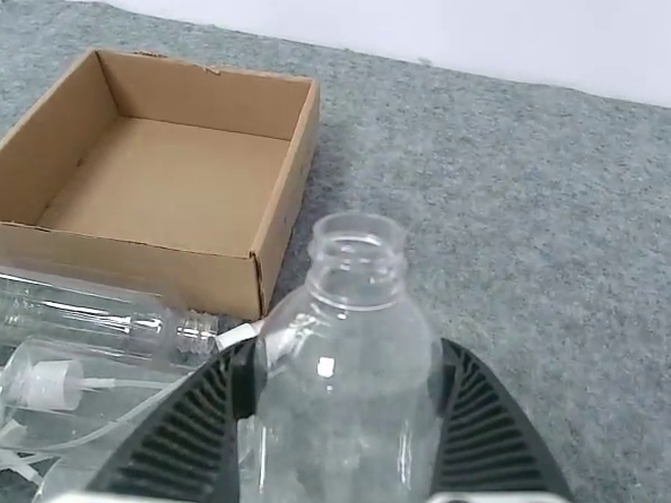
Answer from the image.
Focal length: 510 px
So how far is the white wall at [488, 20] from the spot at [219, 211]?
0.273 m

Please verify whether the lens is less than 0.5 m from the white wall at [488, 20].
yep

Estimate the camera's range to the spot at [630, 37].
0.396 m

what is distance of the spot at [77, 220] to the camera
0.309 m

Of the spot at [219, 211] and the spot at [245, 40], which lies nearer to the camera?
the spot at [219, 211]

What's the camera depth reading for the spot at [324, 427]?
0.116 m

